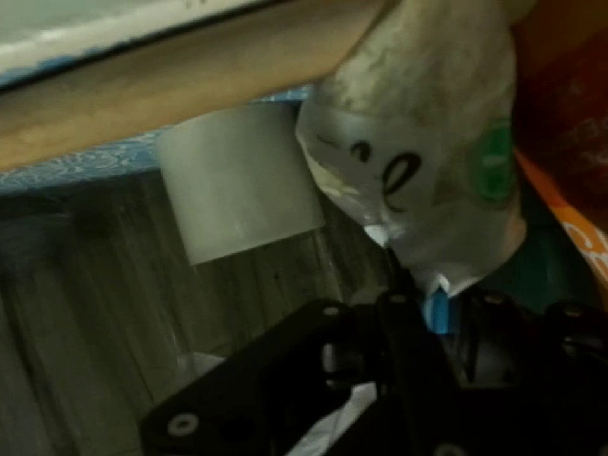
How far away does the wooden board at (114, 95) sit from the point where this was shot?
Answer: Around 96mm
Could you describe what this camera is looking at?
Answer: A black gripper reaches in from the bottom of the view, close to a pale bag with dark lettering and a green patch. A plain whitish cylindrical object sits beside the bag on a dark, streaky surface. A light brown edge and a blue patterned strip run along the upper left, and something orange and red is at the right.
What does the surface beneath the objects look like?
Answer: Dark with streaky, wood-like grain
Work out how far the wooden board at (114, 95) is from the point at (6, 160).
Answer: Around 28mm
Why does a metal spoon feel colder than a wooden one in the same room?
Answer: Metal conducts heat away from your hand faster than wood does.
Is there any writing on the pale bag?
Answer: Yes, dark lettering.
